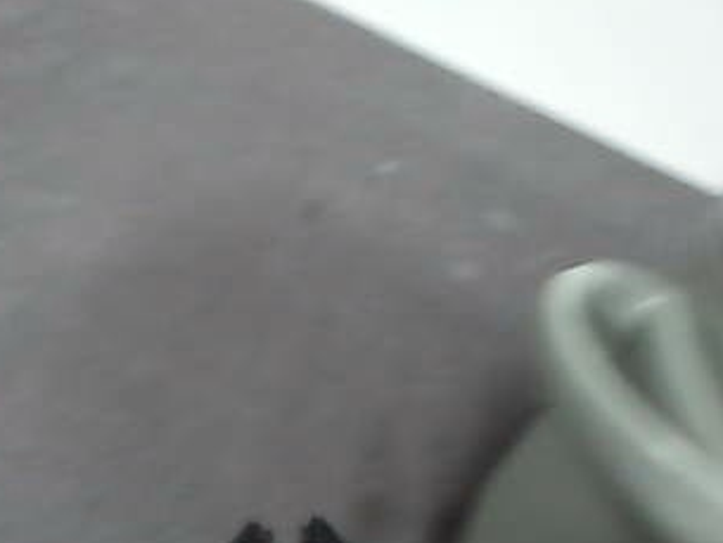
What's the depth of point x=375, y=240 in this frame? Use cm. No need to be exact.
50 centimetres

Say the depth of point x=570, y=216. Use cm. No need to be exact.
63 centimetres

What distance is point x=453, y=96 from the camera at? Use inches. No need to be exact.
28 inches

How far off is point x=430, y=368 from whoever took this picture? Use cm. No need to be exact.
43 centimetres

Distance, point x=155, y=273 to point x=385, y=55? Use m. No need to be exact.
0.37 metres

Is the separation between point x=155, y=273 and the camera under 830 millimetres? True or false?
true

